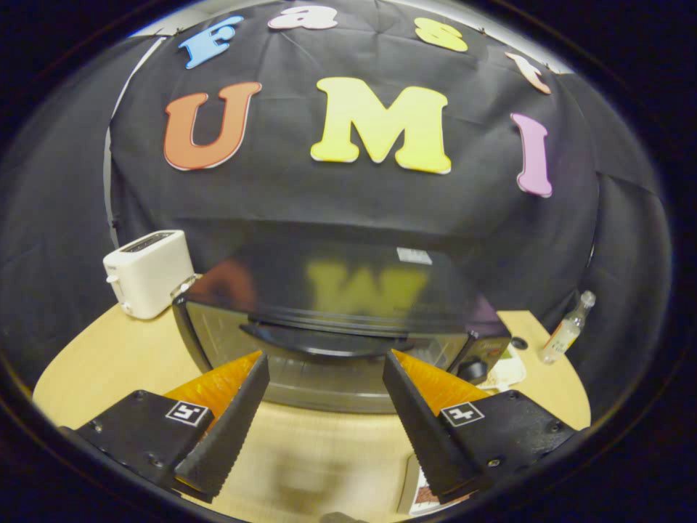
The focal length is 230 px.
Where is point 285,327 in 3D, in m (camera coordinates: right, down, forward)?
(-0.050, 0.061, 0.175)

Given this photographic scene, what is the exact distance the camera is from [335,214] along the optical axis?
539 mm

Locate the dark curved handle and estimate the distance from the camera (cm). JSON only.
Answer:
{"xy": [323, 340], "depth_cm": 16.4}

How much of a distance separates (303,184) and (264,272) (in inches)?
13.75

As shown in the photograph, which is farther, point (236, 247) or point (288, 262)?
point (236, 247)

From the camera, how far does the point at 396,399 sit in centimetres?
10.8

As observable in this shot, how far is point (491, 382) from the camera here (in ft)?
0.972

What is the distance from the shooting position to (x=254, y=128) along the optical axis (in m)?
0.458

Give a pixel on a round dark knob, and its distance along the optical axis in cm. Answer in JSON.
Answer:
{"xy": [475, 369], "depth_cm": 18.2}

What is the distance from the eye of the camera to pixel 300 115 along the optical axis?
459 mm

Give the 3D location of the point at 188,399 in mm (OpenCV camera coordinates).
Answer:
(-70, 71, 66)

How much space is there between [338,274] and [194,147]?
58.1 cm

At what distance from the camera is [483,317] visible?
7.73 inches

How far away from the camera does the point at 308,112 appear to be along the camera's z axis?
0.458 m

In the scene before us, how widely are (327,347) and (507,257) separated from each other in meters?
0.646

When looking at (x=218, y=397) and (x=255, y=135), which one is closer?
(x=218, y=397)

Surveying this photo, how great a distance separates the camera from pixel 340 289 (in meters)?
0.229

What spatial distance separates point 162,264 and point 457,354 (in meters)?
0.542

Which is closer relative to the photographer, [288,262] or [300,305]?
[300,305]
